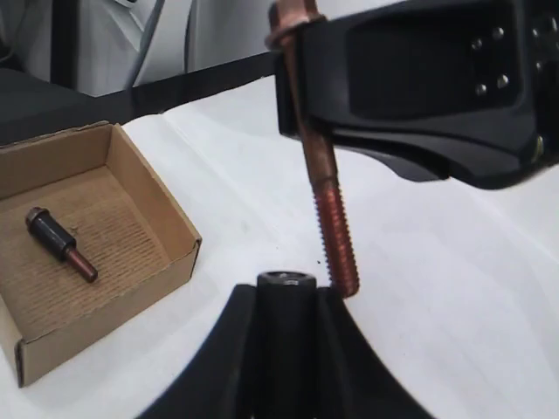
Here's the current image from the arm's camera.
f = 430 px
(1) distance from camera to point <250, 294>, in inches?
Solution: 4.3 in
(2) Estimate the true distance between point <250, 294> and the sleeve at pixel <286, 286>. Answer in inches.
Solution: 0.5 in
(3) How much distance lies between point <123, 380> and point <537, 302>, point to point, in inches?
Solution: 17.2 in
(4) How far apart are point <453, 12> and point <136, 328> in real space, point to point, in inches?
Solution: 12.2 in
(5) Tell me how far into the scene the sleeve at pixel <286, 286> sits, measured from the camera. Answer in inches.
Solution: 4.0 in
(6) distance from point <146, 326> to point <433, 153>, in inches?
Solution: 11.0 in
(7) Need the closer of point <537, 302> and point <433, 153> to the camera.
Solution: point <433, 153>
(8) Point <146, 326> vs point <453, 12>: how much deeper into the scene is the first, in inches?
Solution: 8.5 in
